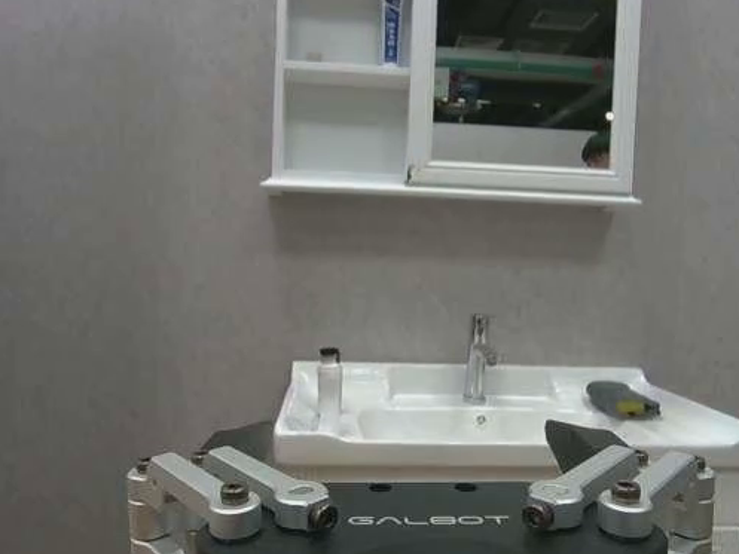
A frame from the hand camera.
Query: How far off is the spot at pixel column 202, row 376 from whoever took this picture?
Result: ~4.3 feet
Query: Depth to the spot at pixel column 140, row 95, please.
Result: ~4.2 feet
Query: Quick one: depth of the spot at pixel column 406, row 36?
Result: ~4.1 feet
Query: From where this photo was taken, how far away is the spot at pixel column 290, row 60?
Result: ~4.3 feet
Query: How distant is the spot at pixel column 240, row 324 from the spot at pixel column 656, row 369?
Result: ~3.2 feet
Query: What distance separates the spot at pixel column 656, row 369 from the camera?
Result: ~4.5 feet
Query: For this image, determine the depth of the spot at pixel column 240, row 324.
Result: ~4.3 feet
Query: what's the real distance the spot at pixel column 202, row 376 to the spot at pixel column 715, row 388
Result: ~4.0 feet
